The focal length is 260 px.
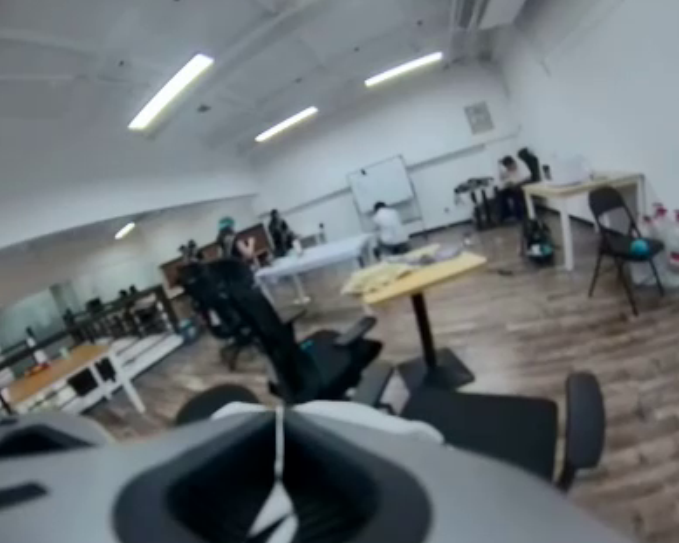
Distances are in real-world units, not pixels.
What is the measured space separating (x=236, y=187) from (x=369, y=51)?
3.735 metres

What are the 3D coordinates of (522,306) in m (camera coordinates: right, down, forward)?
(1.541, 0.274, 2.057)

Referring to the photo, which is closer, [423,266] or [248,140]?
[423,266]

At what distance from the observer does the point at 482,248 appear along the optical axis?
373.1 cm

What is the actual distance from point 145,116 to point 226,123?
8.669 ft

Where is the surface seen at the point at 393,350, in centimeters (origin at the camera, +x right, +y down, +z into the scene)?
(44.0, 61.5, 205.7)

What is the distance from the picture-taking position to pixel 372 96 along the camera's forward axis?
506.8 cm

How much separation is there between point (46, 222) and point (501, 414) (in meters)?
4.364

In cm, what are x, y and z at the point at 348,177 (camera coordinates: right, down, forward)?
(23.3, -206.9, 568.5)

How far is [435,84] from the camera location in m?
4.725

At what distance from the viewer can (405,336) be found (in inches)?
86.91

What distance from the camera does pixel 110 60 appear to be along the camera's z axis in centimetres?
177.6

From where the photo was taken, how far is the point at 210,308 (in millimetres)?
2409

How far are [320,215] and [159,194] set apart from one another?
11.618 ft

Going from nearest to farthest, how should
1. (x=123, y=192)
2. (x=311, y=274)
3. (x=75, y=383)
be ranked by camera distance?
(x=75, y=383) < (x=123, y=192) < (x=311, y=274)

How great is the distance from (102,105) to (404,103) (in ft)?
17.668

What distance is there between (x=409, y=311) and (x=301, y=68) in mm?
4057

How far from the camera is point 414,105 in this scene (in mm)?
4962

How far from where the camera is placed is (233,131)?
183.58 inches

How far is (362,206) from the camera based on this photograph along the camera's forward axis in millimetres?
5804

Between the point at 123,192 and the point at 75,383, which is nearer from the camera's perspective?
the point at 75,383

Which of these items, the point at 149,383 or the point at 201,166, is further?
the point at 201,166

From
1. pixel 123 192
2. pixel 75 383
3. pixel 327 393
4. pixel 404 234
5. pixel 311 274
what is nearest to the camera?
pixel 327 393
